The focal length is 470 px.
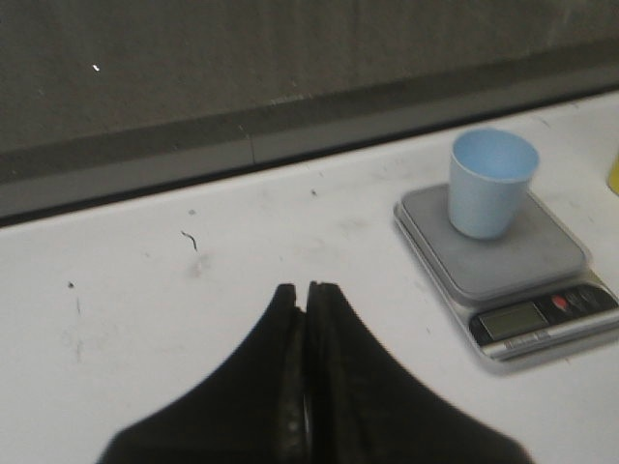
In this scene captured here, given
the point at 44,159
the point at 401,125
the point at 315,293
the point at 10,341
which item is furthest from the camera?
the point at 401,125

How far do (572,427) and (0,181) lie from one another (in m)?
0.587

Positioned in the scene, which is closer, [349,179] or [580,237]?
[580,237]

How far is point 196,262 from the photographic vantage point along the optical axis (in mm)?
501

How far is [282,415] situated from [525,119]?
709 mm

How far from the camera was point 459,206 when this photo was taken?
0.446 m

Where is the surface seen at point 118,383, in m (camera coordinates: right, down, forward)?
(-0.162, 0.146, 0.403)

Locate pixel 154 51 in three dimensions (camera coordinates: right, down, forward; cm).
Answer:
(-17.7, -18.0, 54.1)

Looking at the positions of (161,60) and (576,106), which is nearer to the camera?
(161,60)

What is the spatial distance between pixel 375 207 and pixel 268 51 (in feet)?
0.749

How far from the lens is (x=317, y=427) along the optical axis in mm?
87

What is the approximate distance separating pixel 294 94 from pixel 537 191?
31.3cm

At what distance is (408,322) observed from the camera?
0.440m

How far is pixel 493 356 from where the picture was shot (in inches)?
15.43

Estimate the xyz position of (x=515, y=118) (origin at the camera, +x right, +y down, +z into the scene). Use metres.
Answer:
(0.295, -0.132, 0.685)

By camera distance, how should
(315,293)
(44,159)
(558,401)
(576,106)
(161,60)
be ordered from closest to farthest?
(315,293) → (558,401) → (44,159) → (161,60) → (576,106)

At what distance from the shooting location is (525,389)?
0.389 m

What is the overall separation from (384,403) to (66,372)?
423mm

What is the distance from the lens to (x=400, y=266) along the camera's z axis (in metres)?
0.491

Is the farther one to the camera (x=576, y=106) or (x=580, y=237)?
(x=576, y=106)

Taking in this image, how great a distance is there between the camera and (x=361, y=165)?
613 mm

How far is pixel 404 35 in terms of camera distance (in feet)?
2.017

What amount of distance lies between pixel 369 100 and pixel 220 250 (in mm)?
260
